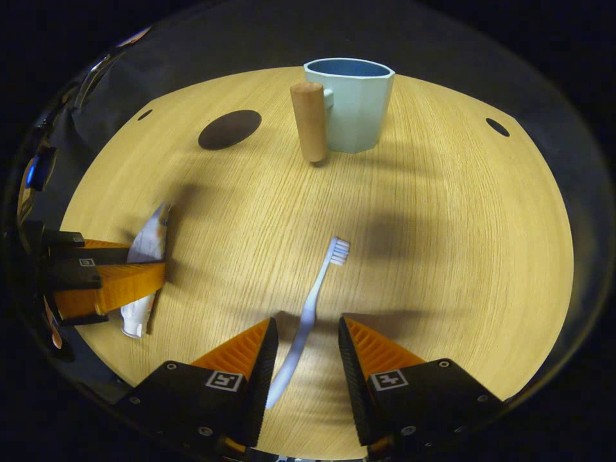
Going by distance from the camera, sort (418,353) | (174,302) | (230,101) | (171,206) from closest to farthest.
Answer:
(418,353) < (174,302) < (171,206) < (230,101)

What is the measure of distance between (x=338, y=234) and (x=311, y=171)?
73 millimetres

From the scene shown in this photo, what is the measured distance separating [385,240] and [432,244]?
0.043m

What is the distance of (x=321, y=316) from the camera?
14.0cm

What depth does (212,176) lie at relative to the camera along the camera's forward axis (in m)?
0.196

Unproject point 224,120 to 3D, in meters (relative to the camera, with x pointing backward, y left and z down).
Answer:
(-0.235, 0.118, -0.179)

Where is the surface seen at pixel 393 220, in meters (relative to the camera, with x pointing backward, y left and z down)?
(-0.161, -0.071, -0.010)

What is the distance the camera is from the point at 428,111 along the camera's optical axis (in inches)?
8.49

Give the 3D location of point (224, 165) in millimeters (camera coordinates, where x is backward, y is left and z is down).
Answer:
(-199, 90, -80)

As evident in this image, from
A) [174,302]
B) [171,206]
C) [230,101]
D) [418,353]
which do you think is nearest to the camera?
[418,353]

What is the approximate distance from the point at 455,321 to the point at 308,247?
0.484 ft

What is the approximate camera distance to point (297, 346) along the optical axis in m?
0.131

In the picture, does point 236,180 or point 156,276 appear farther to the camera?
point 236,180

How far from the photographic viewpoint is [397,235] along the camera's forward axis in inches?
6.14

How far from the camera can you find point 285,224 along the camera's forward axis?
0.168 m

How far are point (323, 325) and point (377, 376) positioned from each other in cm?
7.7

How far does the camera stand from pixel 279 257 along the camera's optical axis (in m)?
0.158

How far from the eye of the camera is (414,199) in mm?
166

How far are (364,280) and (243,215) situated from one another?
118 mm

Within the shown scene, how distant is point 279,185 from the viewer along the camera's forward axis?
182 millimetres

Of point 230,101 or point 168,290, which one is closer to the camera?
point 168,290

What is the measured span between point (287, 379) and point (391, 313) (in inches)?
3.99

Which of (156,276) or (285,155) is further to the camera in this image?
(285,155)
